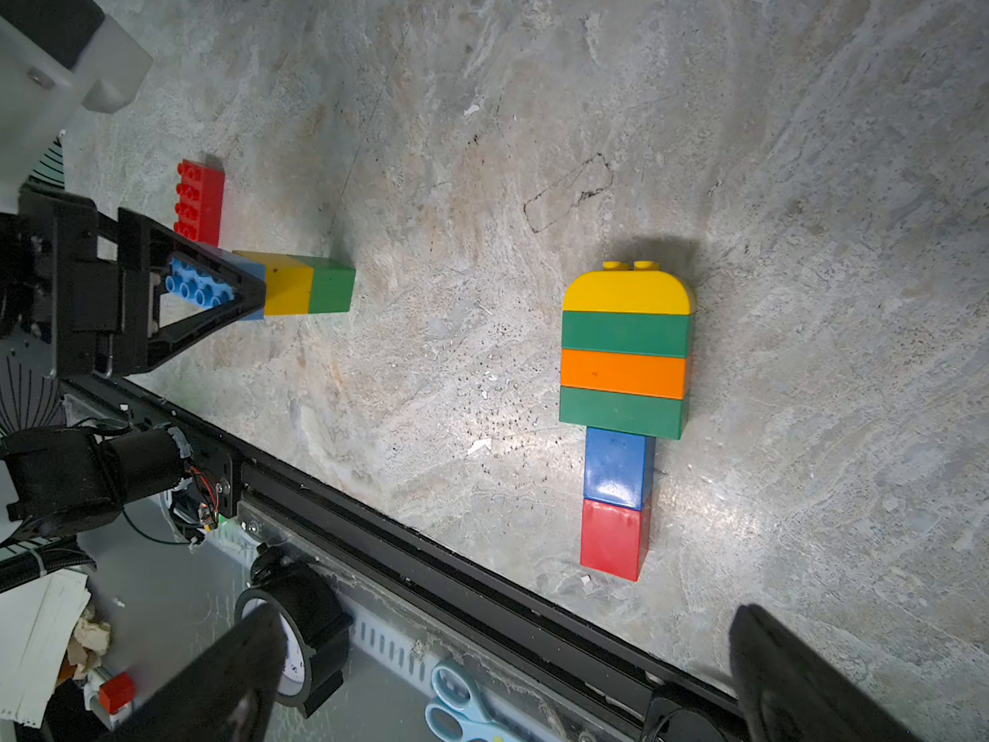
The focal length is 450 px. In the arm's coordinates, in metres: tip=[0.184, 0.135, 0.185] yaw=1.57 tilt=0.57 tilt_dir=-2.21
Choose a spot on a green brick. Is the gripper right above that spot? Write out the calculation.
Green brick: pixel (633, 414)
Where the gripper would land: (641, 447)
Gap right in the image ~ -0.004 m
Gap up in the image ~ 0.016 m
Image right, in the arm's axes = (cos(yaw), sin(yaw)) = (cos(1.57), sin(1.57)) = (0.001, 1.000)
Image up, in the arm's axes = (-sin(yaw), cos(yaw)) = (-1.000, 0.001)
Move = gap right * image right + gap up * image up = -0.004 * (0.001, 1.000) + 0.016 * (-1.000, 0.001) = (-0.016, -0.004) m
New position = tip + move = (0.184, 0.135) + (-0.016, -0.004) = (0.168, 0.131) m
Length of the move = sqrt((-0.016)**2 + (-0.004)**2) = 0.016 m
Lined up (within 0.02 m)? 0.016 < 0.02, so yes
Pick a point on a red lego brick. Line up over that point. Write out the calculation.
Red lego brick: pixel (616, 527)
Where the gripper would land: (641, 447)
Gap right in the image ~ -0.011 m
Gap up in the image ~ -0.044 m
Image right, in the arm's axes = (cos(yaw), sin(yaw)) = (cos(1.57), sin(1.57)) = (0.001, 1.000)
Image up, in the arm's axes = (-sin(yaw), cos(yaw)) = (-1.000, 0.001)
Move = gap right * image right + gap up * image up = -0.011 * (0.001, 1.000) + (-0.044) * (-1.000, 0.001) = (0.044, -0.011) m
New position = tip + move = (0.184, 0.135) + (0.044, -0.011) = (0.228, 0.124) m
Length of the move = sqrt(0.044**2 + (-0.011)**2) = 0.045 m
Lined up to begin with (within 0.02 m)? 0.045 >= 0.02, so no
